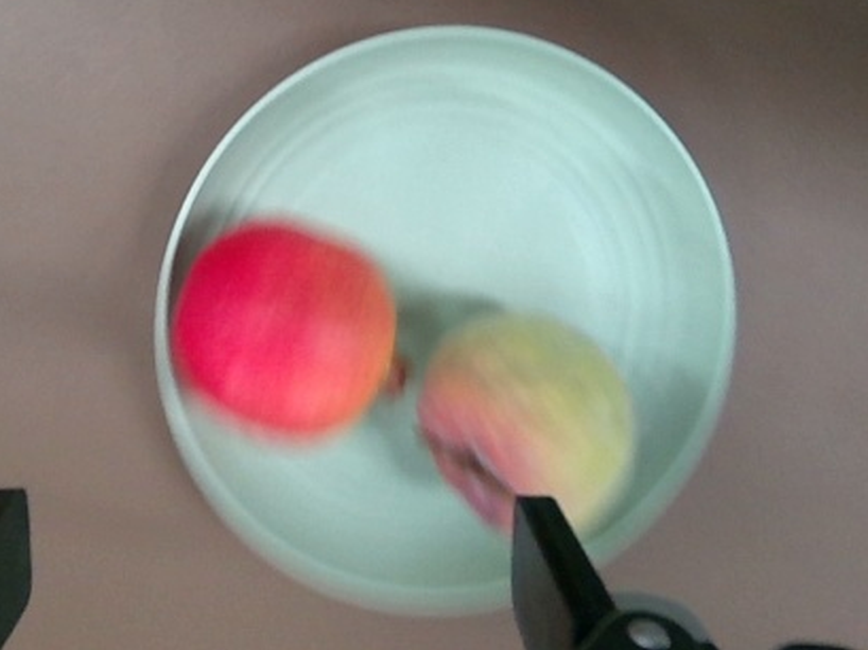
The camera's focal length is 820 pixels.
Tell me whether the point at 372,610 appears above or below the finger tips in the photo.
In the photo, the point at 372,610 is below the finger tips.
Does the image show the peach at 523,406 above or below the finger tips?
The peach at 523,406 appears above the finger tips in the image.
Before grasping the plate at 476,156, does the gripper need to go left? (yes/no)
no
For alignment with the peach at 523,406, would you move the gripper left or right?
Right for the peach at 523,406.
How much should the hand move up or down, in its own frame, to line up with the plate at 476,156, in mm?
Move 63 mm up.
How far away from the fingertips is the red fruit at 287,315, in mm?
It measures 106 mm.
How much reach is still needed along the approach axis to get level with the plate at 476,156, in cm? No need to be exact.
Roughly 18 cm ahead of the tips.
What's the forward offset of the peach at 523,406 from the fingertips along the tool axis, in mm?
Close to 115 mm.
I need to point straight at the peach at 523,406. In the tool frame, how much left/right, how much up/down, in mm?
Go 77 mm right and 20 mm down.
